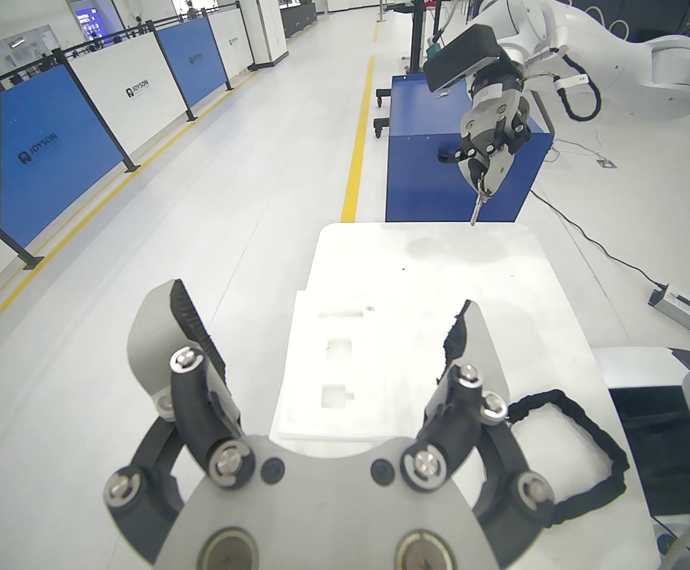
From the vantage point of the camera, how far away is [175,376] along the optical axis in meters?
0.08

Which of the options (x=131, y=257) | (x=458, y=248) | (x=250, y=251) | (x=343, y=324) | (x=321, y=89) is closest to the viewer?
(x=343, y=324)

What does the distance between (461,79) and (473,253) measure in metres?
0.49

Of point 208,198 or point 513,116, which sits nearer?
point 513,116

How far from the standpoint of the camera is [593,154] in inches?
76.73

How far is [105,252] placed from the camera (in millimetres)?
1891

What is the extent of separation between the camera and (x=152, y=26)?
277.6 centimetres

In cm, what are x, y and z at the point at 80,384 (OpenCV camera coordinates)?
(-125.7, 47.5, 121.6)

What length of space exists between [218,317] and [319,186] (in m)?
1.30

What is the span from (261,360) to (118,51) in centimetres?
366.0

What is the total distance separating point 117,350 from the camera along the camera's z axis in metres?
1.32

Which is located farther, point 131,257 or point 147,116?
point 147,116

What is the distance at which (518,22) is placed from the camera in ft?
0.92

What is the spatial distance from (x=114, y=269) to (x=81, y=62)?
7.122 ft

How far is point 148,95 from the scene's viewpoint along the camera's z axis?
2905 millimetres

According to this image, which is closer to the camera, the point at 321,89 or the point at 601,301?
the point at 601,301

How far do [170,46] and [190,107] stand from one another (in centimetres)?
72.4

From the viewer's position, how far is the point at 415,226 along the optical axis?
75.6 centimetres

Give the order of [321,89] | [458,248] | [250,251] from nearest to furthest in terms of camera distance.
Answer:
1. [458,248]
2. [250,251]
3. [321,89]

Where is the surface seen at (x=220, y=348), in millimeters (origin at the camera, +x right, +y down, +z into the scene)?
(-538, 287, 1260)

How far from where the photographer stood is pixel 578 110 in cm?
246.1

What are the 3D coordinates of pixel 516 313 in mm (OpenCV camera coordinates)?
(400, 51, 540)

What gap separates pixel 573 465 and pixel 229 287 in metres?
1.53
